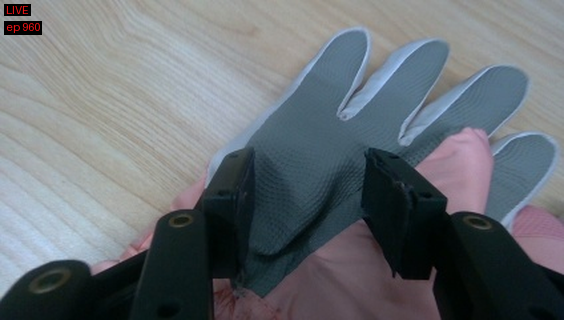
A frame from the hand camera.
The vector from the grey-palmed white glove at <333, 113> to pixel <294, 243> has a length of 2.3 inches.
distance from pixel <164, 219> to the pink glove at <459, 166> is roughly 4.3 inches
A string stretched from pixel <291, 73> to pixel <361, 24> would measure 2.2 inches.
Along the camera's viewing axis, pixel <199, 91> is 5.5 inches out.
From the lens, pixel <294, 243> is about 4.1 inches away.
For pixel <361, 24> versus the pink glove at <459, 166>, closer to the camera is the pink glove at <459, 166>.
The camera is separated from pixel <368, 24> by 6.6 inches.
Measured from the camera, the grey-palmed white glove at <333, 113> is 5.1 inches away.
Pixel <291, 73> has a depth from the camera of 5.9 inches.
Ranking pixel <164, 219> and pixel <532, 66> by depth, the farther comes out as pixel <532, 66>.
